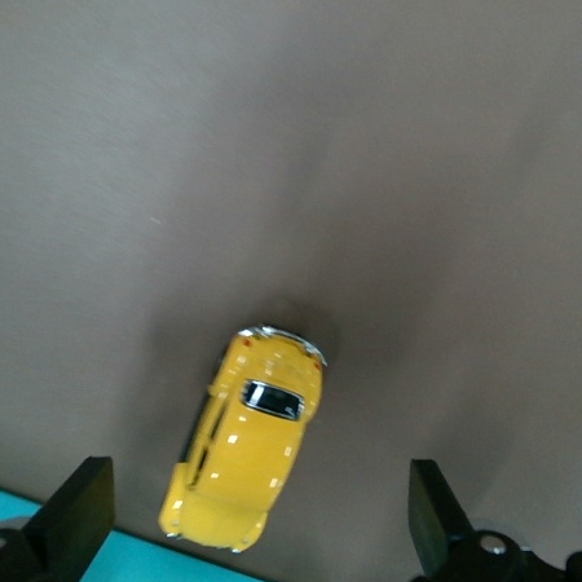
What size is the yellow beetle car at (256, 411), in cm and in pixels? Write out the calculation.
True span ~ 9.9 cm
Opposite edges: (200, 544), (290, 333)
Span in the image = sqrt((290 - 200)**2 + (544 - 333)**2) = 229 px
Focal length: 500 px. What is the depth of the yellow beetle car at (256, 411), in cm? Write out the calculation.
Distance = focal length * true span / span in the image = 500 * 9.9 / 229 = 21.6 cm
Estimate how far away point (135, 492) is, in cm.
23.7
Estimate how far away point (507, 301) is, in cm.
24.2
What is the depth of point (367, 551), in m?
0.262
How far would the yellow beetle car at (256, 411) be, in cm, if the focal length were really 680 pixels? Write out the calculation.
Distance = focal length * true span / span in the image = 680 * 9.9 / 229 = 29.4 cm
